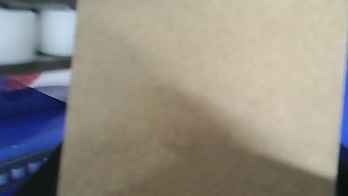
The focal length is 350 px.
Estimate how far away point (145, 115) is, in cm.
7.7
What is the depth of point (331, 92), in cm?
7.6
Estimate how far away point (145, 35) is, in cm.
7.7
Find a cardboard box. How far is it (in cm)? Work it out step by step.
Position in the image: (209, 52)
Endpoints: (75, 54), (343, 77)
Apparent size = √((343 − 75)² + (77 − 54)²) = 269 px
Physical size ≈ 5.9 cm
Depth = focal length × physical size ÷ apparent size = 350 × 5.9 ÷ 269 = 7.7 cm
